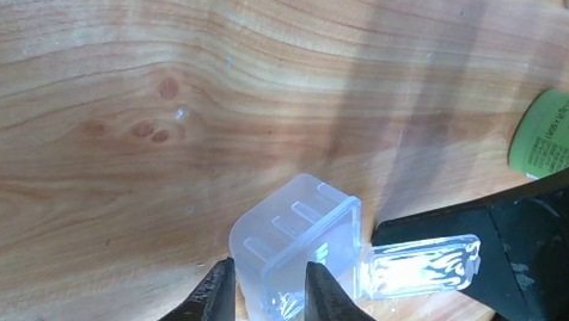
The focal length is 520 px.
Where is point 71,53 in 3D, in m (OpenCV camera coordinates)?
(-0.040, -0.020, 0.098)

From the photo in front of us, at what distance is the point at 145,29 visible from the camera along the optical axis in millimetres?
107

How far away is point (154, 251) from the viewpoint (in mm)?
134

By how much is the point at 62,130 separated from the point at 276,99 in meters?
0.06

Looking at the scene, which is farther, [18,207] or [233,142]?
[233,142]

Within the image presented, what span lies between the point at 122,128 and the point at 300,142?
0.06 meters

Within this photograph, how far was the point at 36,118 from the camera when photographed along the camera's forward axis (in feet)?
0.32

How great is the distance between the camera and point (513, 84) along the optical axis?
0.842 feet

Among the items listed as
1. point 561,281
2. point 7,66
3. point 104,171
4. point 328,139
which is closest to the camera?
point 7,66

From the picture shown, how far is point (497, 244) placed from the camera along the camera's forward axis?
19.3cm

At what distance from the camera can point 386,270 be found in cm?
18.7

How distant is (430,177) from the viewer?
0.23m

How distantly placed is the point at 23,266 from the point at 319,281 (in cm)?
6.7

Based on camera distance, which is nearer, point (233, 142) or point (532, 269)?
point (233, 142)

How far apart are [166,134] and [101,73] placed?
2.3 centimetres

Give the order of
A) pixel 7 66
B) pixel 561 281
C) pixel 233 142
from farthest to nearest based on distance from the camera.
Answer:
pixel 561 281, pixel 233 142, pixel 7 66

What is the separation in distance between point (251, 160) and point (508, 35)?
14.5 cm

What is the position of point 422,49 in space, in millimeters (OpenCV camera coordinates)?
(48, -38, 185)

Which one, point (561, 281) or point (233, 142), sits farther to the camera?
point (561, 281)

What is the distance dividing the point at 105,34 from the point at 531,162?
25.0 centimetres

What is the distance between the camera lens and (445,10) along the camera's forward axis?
184 mm

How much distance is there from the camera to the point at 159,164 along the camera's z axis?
123mm

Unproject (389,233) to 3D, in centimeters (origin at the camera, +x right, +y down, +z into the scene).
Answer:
(4.3, 3.0, 21.0)
